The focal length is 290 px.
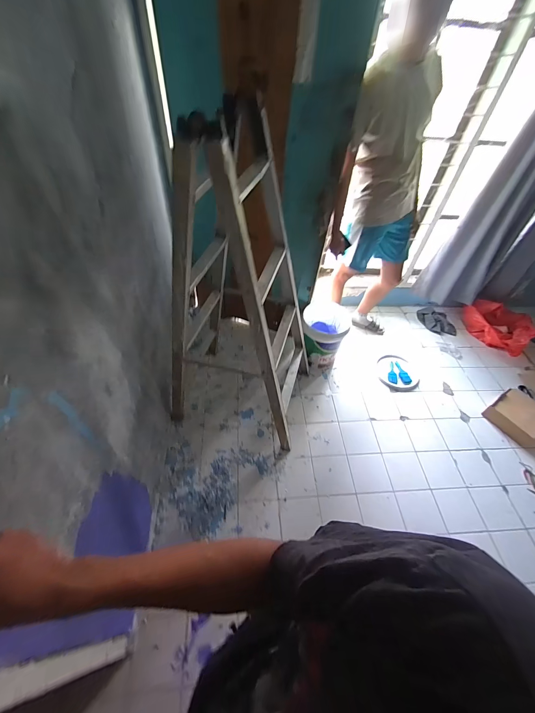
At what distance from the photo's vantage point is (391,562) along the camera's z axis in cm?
22.1

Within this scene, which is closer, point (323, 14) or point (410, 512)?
point (323, 14)

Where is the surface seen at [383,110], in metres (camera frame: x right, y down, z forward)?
(0.487, -1.028, 1.201)

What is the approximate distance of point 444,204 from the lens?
1.996 metres

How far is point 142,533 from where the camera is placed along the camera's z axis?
118.7cm

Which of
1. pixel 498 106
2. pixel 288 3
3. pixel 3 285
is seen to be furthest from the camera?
pixel 498 106

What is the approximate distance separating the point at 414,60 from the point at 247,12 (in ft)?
2.152

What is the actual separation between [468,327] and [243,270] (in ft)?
7.571

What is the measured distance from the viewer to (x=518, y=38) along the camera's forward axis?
1509mm

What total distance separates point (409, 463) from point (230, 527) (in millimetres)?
1041

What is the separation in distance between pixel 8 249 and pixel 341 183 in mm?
1366

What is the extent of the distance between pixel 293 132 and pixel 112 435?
148.5 cm

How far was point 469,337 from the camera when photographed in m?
2.367

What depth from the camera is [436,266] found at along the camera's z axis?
2.264m

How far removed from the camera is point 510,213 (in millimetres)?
1944

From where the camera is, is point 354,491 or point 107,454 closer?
point 107,454

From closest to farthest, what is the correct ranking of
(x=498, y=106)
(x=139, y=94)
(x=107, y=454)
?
1. (x=107, y=454)
2. (x=139, y=94)
3. (x=498, y=106)

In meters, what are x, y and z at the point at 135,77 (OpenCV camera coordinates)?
(-0.566, -1.196, 1.230)

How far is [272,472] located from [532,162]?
2.409m

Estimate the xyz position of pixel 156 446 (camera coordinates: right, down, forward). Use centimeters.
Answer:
(-56.6, 45.9, 146.1)

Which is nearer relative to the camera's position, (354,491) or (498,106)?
(354,491)

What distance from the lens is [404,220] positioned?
162.7 cm

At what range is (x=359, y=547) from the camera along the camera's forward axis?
0.284m
